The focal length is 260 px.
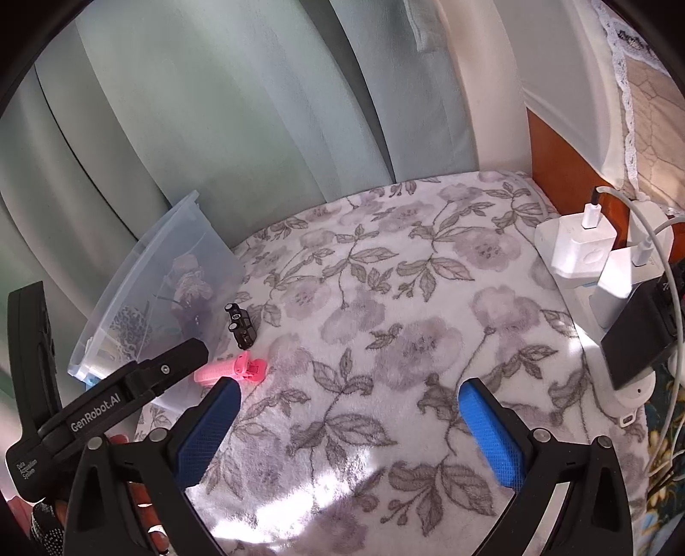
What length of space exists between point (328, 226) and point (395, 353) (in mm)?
239

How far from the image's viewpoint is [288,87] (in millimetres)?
232

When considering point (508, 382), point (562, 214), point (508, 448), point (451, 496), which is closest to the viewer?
point (508, 448)

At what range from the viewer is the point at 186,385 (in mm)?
266

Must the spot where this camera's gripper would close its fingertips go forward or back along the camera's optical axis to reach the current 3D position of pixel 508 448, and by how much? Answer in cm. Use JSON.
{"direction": "back", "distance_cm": 6.8}

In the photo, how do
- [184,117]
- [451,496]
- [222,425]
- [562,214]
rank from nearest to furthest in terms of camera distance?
1. [222,425]
2. [451,496]
3. [562,214]
4. [184,117]

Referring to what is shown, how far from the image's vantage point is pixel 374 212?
359mm

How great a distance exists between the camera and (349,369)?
22.4cm

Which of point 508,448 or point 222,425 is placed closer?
point 508,448

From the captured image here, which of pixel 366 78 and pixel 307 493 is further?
pixel 366 78

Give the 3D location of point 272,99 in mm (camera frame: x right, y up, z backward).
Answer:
(-94, 252, -248)

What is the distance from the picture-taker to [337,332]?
256mm

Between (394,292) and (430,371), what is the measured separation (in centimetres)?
9.2

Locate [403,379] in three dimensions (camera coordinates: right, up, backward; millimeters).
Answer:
(44, -62, -197)

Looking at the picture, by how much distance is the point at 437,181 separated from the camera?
0.34 meters

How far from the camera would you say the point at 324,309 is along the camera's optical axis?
28.3cm

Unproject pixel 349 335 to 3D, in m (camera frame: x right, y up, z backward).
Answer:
(0.002, -0.033, -0.248)

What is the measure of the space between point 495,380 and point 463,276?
0.10m

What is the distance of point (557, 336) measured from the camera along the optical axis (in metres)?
0.15

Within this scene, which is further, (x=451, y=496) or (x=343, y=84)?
(x=343, y=84)

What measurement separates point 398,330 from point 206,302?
0.26 m

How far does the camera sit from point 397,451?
0.16 meters

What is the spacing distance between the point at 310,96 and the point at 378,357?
304 mm

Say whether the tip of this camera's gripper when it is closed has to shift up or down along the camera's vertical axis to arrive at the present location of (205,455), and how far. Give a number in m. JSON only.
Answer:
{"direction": "down", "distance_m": 0.017}

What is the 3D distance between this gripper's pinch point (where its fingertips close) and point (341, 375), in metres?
0.10

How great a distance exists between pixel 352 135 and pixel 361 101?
5.0cm

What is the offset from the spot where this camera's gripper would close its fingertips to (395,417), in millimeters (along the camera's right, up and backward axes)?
(35, -51, -51)
